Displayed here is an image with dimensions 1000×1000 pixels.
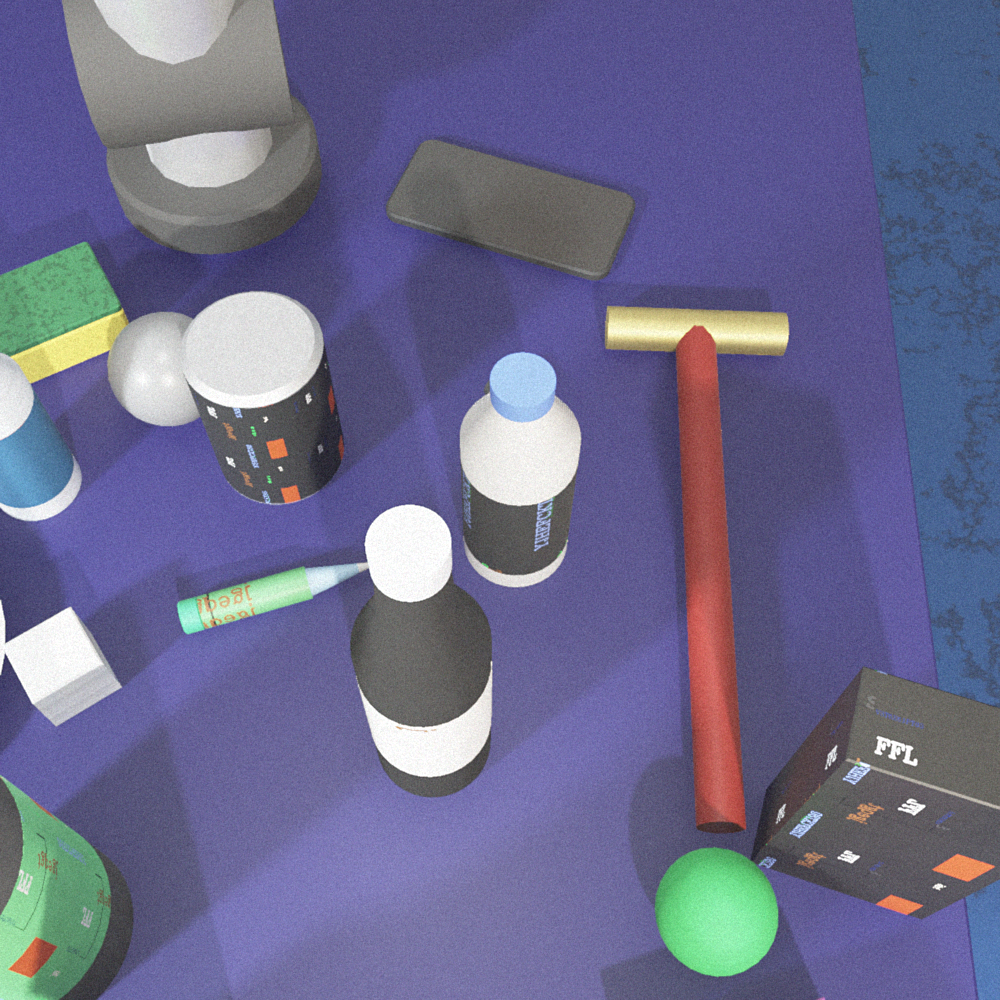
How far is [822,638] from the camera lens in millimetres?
644

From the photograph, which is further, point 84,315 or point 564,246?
point 564,246

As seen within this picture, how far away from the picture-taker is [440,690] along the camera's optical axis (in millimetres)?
473

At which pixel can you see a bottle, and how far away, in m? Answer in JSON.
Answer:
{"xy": [422, 658], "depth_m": 0.458}

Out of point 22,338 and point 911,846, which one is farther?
point 22,338

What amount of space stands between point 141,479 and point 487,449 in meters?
0.25

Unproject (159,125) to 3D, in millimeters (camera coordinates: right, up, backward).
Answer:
(-201, 221, -690)

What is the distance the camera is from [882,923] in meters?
0.57

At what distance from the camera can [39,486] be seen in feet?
2.13

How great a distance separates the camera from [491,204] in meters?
0.78

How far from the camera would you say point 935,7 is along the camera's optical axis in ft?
6.98

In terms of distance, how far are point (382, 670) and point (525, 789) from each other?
0.17 metres

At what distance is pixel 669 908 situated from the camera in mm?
533

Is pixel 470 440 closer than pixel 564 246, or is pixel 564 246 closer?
pixel 470 440

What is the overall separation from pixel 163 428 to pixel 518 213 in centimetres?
27.2

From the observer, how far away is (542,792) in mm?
601

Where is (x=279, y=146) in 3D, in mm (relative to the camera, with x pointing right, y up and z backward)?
(-146, 233, -771)

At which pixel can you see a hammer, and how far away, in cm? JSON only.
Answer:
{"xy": [705, 529], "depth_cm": 64.7}

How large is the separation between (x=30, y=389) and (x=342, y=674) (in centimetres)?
22.3
